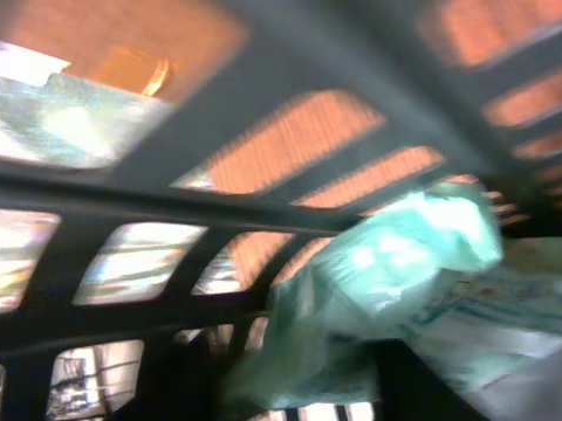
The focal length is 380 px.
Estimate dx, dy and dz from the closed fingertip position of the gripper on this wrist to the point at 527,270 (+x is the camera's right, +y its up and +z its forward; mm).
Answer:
(68, 17, 10)

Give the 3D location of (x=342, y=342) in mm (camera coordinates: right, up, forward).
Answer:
(12, -26, 73)

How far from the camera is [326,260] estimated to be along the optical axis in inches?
2.91

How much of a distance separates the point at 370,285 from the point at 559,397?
0.124 metres

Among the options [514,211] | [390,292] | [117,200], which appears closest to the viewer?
[117,200]

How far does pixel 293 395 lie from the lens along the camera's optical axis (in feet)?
0.254

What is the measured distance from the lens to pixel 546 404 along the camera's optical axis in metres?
0.138

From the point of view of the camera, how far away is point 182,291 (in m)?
0.072

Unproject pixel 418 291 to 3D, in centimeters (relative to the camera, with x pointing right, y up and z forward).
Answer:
(2.3, -1.4, 6.4)

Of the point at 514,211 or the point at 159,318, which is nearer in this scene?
the point at 159,318

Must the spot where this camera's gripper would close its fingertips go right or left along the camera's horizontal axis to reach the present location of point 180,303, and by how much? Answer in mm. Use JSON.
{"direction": "left", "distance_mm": 22}

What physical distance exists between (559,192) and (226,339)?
95mm

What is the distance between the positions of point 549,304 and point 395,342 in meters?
0.056

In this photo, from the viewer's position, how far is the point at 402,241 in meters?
0.066

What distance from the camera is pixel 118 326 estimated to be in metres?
0.068

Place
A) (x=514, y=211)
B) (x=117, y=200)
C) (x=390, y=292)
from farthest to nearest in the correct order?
(x=514, y=211) > (x=390, y=292) > (x=117, y=200)

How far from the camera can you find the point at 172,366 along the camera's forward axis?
0.244 ft

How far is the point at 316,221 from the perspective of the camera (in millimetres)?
67

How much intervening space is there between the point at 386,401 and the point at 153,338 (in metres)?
0.047

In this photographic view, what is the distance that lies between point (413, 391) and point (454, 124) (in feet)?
0.157

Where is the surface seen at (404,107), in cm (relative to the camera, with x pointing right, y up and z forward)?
(1.2, 1.0, 3.8)

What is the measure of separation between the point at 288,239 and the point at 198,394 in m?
0.039

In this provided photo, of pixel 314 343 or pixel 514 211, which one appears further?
pixel 514 211

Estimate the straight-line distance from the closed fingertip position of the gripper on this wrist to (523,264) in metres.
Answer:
0.072

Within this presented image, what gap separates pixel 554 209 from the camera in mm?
121
